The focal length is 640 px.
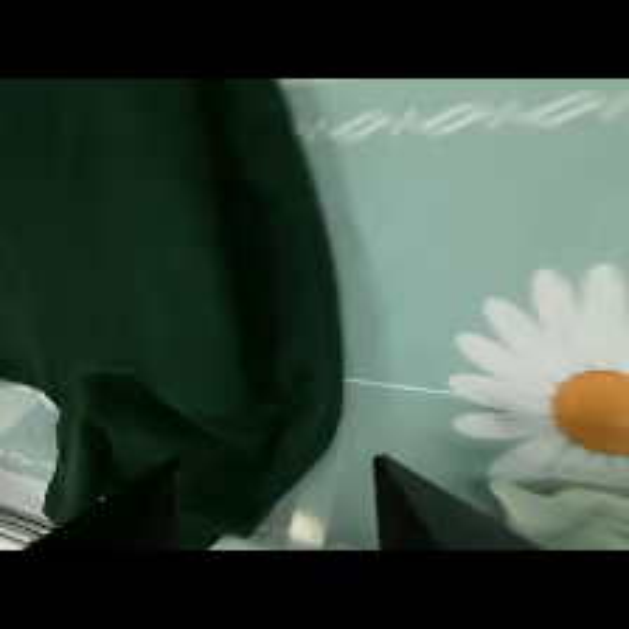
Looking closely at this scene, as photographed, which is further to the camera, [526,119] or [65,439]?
[65,439]

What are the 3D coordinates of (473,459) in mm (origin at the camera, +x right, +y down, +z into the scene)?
(93, 51, 301)

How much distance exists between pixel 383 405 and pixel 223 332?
8.4cm

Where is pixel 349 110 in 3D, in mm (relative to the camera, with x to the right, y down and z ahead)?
(29, -89, 241)

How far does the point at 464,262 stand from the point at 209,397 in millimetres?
149

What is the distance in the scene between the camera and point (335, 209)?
0.268m

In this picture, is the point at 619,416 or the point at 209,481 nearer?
the point at 619,416

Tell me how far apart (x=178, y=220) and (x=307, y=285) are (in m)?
0.065

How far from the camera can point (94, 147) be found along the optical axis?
30.0 cm

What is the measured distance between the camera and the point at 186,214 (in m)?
0.286

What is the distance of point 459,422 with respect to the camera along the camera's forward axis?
0.293m

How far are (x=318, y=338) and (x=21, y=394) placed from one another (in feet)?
0.801

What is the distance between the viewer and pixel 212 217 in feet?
0.931

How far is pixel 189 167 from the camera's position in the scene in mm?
274

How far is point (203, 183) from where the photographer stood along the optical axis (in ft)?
0.907

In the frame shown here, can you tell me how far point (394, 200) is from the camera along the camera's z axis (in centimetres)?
25.4

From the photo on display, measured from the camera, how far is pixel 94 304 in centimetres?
35.5

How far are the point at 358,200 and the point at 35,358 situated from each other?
0.240 metres

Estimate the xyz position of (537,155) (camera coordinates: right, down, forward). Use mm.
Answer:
(90, -66, 221)

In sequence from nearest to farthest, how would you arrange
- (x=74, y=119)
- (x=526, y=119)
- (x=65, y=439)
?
(x=526, y=119), (x=74, y=119), (x=65, y=439)

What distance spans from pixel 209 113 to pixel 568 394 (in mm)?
184

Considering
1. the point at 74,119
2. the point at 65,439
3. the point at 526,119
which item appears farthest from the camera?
the point at 65,439

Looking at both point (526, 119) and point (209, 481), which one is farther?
point (209, 481)
